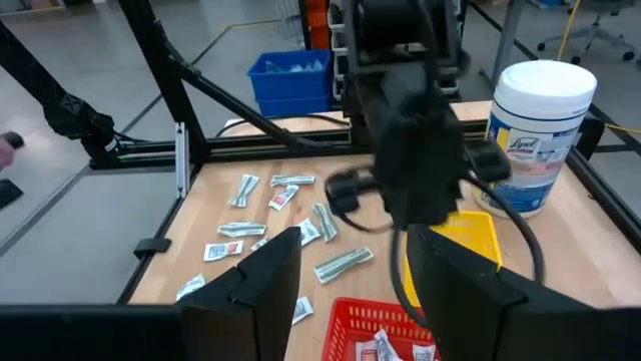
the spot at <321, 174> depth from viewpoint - 644 mm
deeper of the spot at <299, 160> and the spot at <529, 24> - The spot at <529, 24>
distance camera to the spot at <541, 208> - 493 mm
